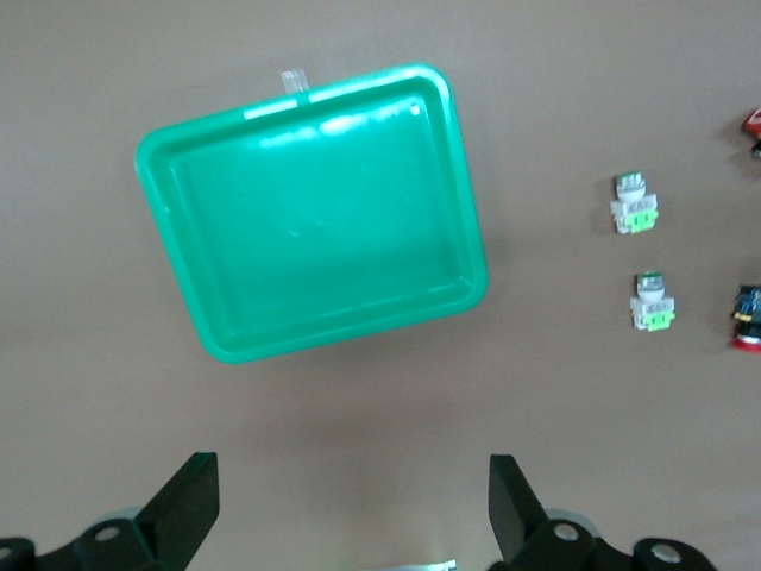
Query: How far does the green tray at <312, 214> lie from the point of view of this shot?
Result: 51.4 centimetres.
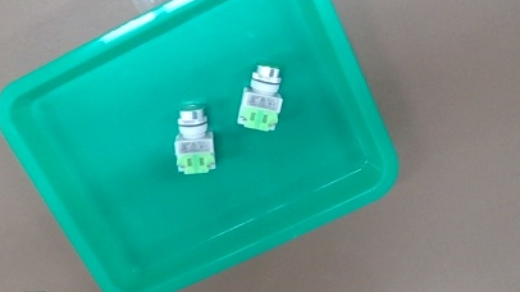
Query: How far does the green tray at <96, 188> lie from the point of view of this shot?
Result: 51.9 centimetres.
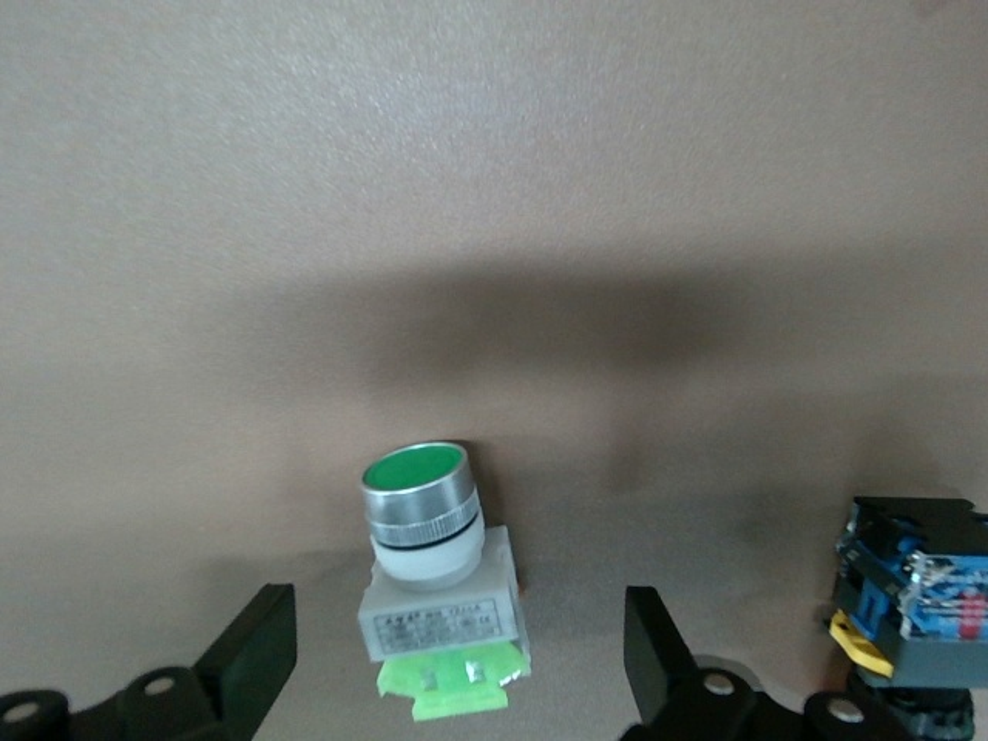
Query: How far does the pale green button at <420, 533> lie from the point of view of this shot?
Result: 14.2 centimetres.
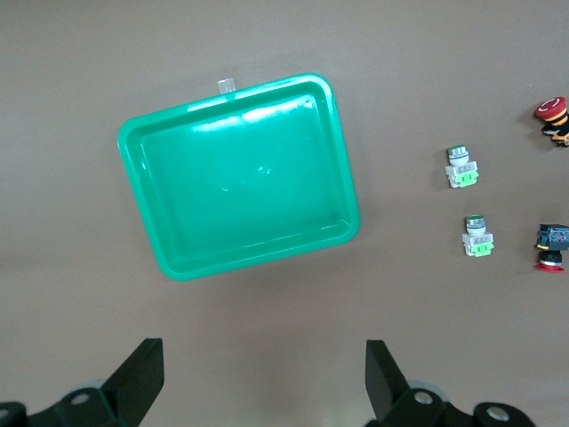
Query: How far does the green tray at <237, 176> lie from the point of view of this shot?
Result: 55.4 centimetres.
